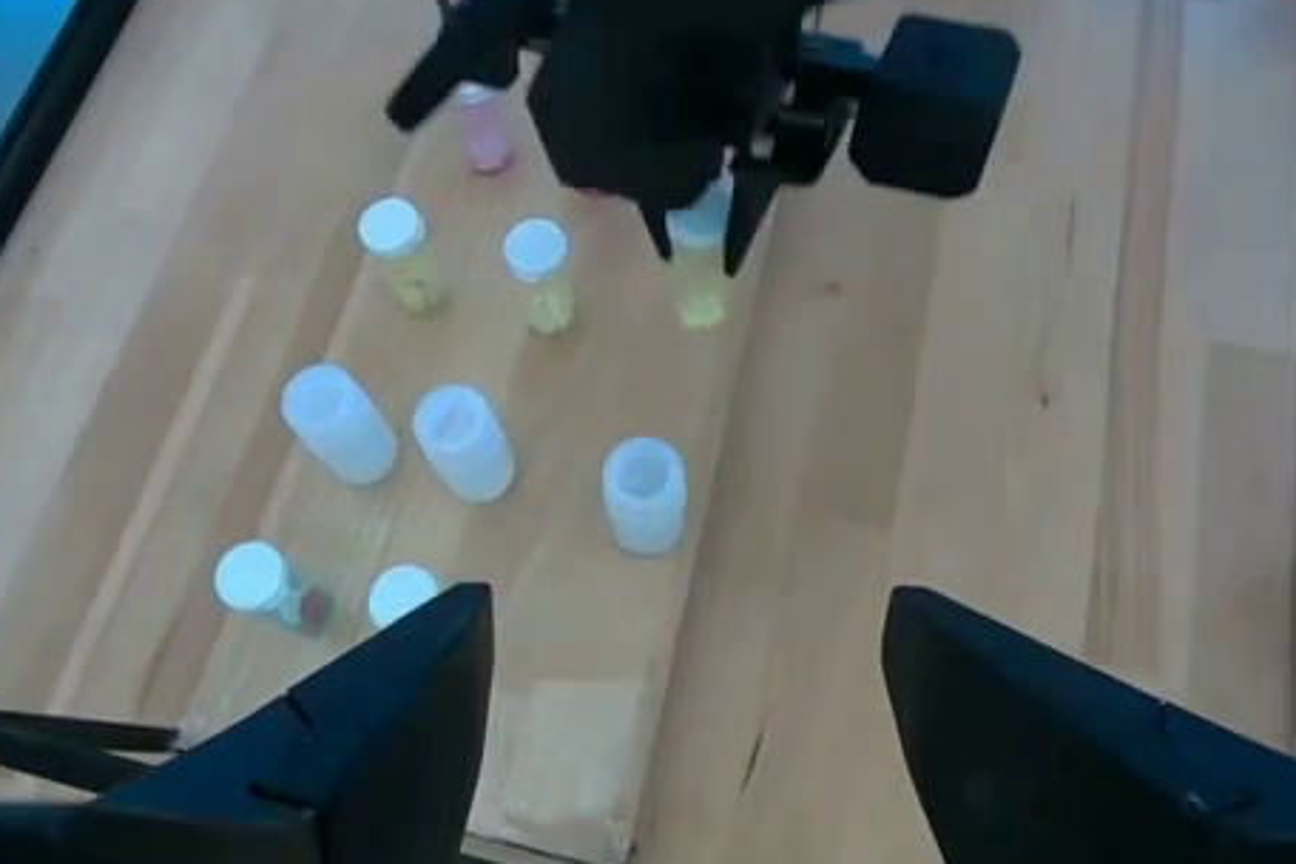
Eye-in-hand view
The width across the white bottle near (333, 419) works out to 1.3 in.
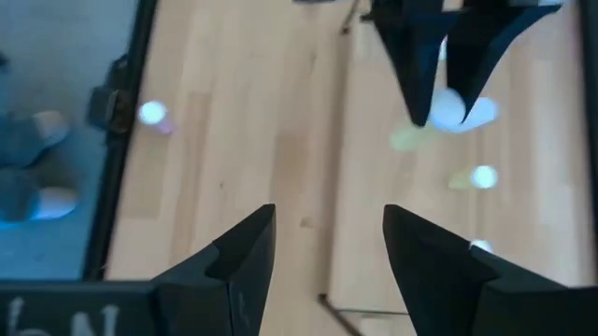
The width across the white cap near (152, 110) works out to 1.2 in.
